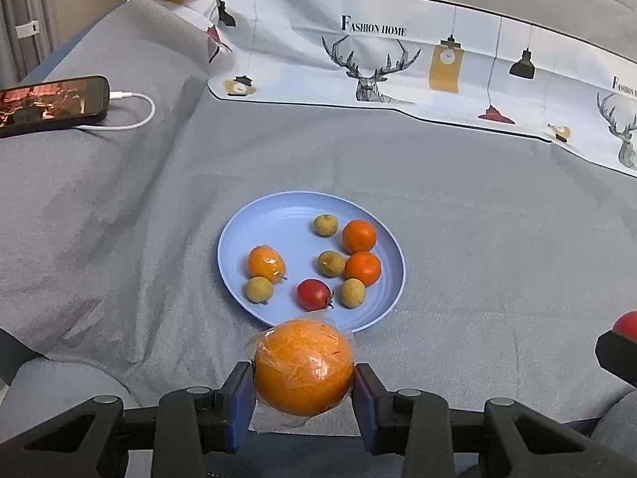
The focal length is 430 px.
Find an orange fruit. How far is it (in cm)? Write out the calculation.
Pixel: (303, 361)
Endpoints: (254, 367), (353, 367)
Size in pixels = 353 − 254 = 99 px
Physical size ≈ 3.3 cm
Depth = focal length × physical size ÷ size in pixels = 430 × 3.3 ÷ 99 = 14.3 cm
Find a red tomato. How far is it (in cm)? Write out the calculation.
Pixel: (313, 293)
Endpoints: (303, 281), (324, 308)
Size in pixels = √((324 − 303)² + (308 − 281)²) = 34 px
Physical size ≈ 3.3 cm
Depth = focal length × physical size ÷ size in pixels = 430 × 3.3 ÷ 34 = 41.7 cm
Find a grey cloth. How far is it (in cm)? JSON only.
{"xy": [78, 242], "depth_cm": 29.9}
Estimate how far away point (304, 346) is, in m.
0.14
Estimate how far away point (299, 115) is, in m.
0.64
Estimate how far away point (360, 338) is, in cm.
40.4
